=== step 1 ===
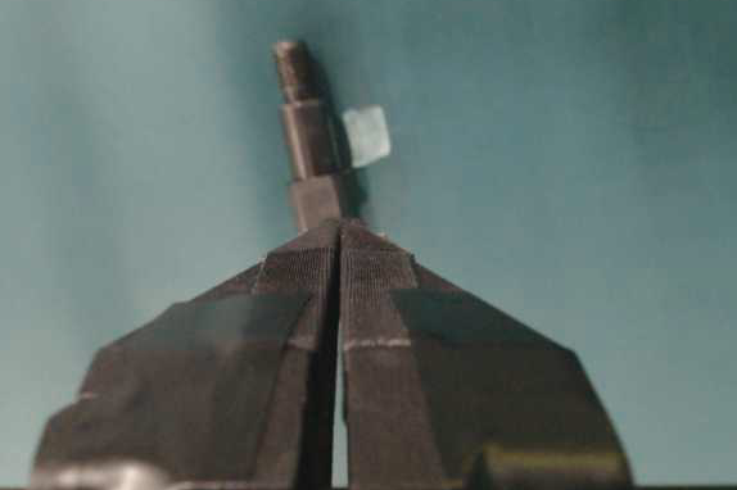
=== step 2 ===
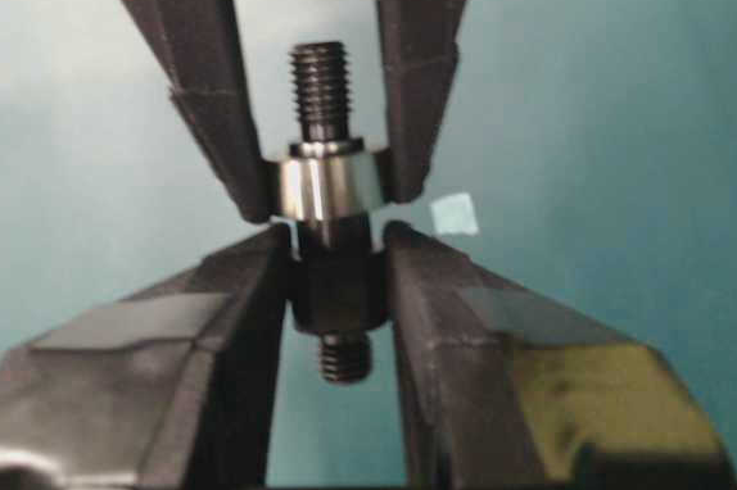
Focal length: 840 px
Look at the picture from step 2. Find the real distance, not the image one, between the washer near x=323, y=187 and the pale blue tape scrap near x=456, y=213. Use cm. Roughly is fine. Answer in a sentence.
I get 11 cm.

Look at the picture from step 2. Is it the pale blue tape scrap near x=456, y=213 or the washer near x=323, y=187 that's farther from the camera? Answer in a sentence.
The pale blue tape scrap is the more distant one.

